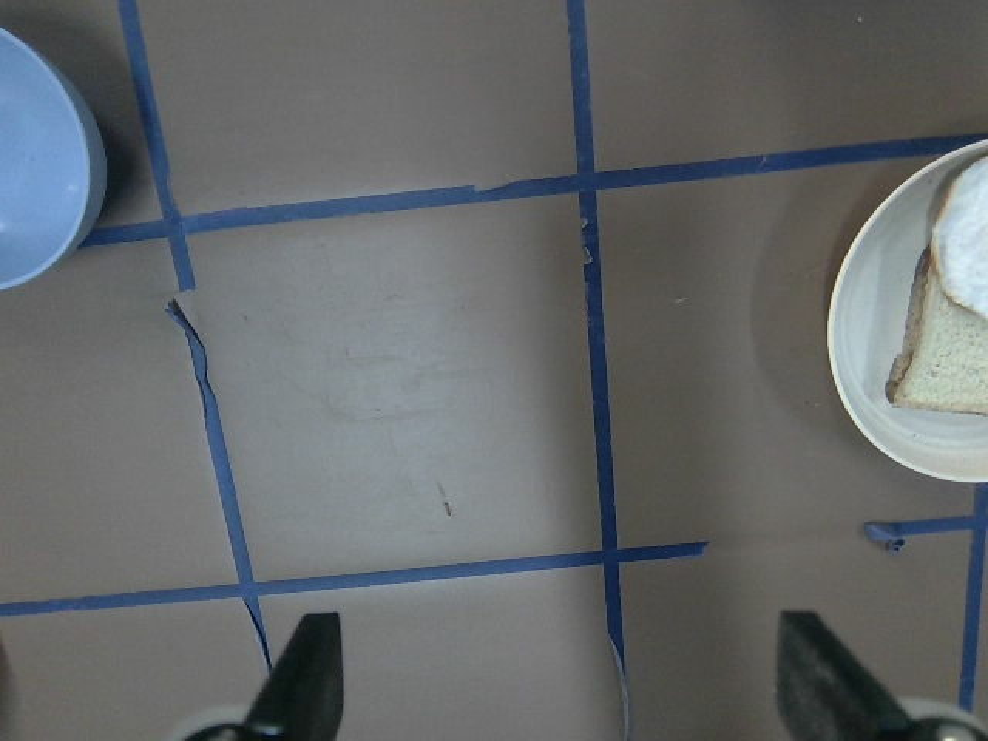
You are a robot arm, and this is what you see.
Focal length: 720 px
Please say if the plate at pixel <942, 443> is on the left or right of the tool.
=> right
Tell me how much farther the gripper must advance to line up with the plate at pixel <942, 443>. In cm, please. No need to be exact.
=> 28
